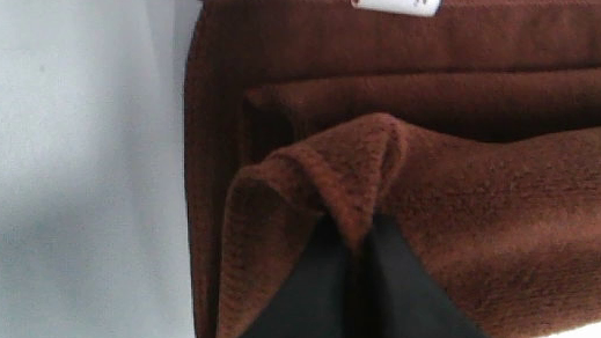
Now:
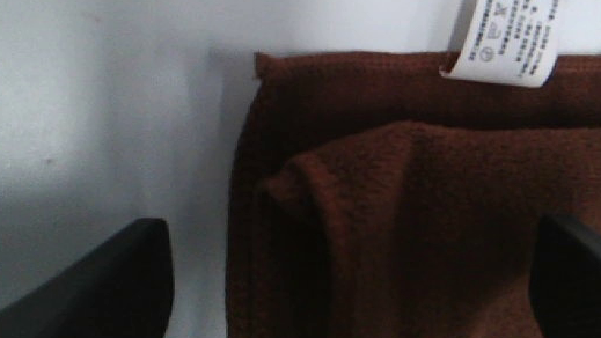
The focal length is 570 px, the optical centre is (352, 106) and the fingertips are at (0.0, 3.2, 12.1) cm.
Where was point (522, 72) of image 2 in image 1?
[417, 1]
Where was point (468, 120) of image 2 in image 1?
[380, 46]
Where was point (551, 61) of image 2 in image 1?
out of view
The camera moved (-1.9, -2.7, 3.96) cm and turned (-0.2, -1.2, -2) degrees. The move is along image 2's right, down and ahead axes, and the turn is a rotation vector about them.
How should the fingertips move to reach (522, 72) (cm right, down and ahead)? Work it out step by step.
Same point in image 1: (417, 1)
Lens distortion: small
Corrected for the turn = (417, 1) rotated by (0.2, 1.2, 2) degrees = (433, 1)
Parallax in x = 433 - 522 = -89 px
Pixels from centre = 433 - 352 = 81 px
Depth = (focal length * move right - pixels from centre * move ahead) / parallax = (570 * (-1.9) - 81 * 3.96) / (-89) = (-1083 - 320.76) / (-89) = -1403.76 / (-89) = 15.8 cm
Right of the camera = (x - centre x) * depth / focal length = (522 - 352) * 15.8 / 570 = 4.7 cm
Down from the camera = (y - centre y) * depth / focal length = (72 - 106) * 15.8 / 570 = -0.9 cm
Offset = (right, down, depth) - fingertips = (4.7, -0.9, 15.8) - (0.0, 3.2, 12.1) = (4.7, -4.1, 3.7) cm
Between the fingers? no
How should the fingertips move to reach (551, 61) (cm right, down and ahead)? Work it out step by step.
Same point in image 1: out of view, so can't triangulate
Estimated depth ~ 16.6 cm
Right of the camera = (x - centre x) * depth / focal length = (551 - 352) * 16.6 / 570 = 5.8 cm
Down from the camera = (y - centre y) * depth / focal length = (61 - 106) * 16.6 / 570 = -1.3 cm
Offset = (right, down, depth) - fingertips = (5.8, -1.3, 16.6) - (0.0, 3.2, 12.1) = (5.8, -4.5, 4.5) cm
Between the fingers? no
